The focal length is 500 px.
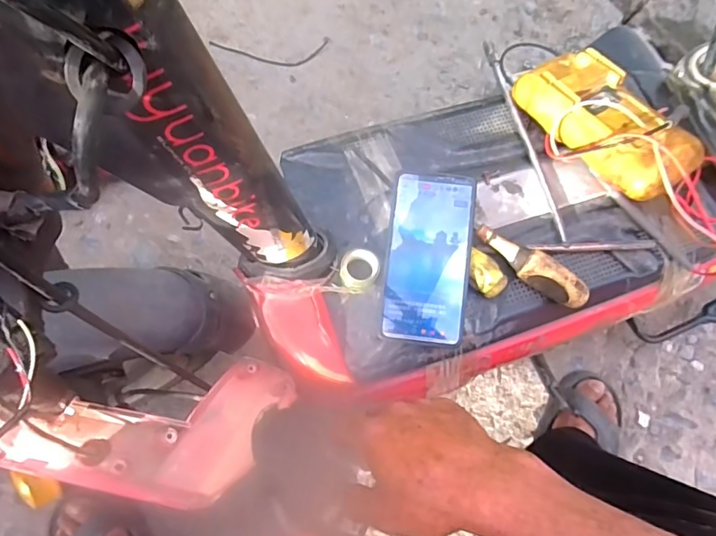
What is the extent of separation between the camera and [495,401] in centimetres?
79.9

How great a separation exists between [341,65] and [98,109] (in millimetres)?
918

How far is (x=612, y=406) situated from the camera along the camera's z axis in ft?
2.509

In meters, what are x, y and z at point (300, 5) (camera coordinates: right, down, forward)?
(-0.125, -0.575, 1.087)

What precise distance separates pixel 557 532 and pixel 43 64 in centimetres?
32.3

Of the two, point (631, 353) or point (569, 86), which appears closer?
point (569, 86)

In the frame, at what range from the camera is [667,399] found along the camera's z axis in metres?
0.822

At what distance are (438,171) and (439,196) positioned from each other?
0.226ft

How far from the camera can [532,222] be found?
0.507m

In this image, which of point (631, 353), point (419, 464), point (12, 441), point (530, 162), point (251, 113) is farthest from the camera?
point (251, 113)

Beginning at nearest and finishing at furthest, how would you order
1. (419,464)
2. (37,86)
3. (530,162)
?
(37,86) → (419,464) → (530,162)

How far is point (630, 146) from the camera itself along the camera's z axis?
47.1 centimetres

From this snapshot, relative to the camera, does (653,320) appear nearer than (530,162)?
No

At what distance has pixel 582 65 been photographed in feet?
1.724

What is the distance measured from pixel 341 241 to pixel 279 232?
0.377 ft

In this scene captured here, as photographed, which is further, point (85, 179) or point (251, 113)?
point (251, 113)

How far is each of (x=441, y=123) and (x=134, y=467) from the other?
1.474 feet

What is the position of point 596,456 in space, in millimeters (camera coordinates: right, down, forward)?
(291, 231, 605)

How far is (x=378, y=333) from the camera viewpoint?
0.457m

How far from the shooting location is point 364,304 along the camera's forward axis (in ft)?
1.534

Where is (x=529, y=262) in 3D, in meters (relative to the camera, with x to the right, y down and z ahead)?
(0.160, -0.005, 0.462)

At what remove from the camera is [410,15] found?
3.560ft

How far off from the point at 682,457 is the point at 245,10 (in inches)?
46.67
